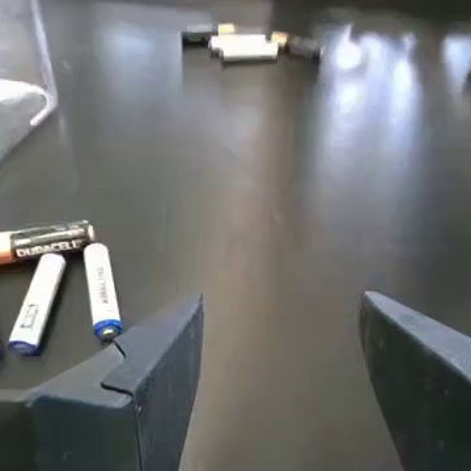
Input: The white Kirkland battery at pixel <106, 325> stays where it is. Does the dark copper-tipped battery at pixel <13, 246> need to move up or down in the image to get there?
Output: down
Input: Does a move to the right take the gripper away from the white Kirkland battery at pixel <106, 325>?
Output: Yes.
Input: left or right: the dark copper-tipped battery at pixel <13, 246> position relative to gripper in the image?
Output: left
Input: So if the arm pushes the gripper 5.3 inches forward, do the fingertips end up past the dark copper-tipped battery at pixel <13, 246> or not?
Output: Yes.
Input: Would going 4 inches forward leave the gripper's fingertips short of the white Kirkland battery at pixel <106, 325>?
Output: No.
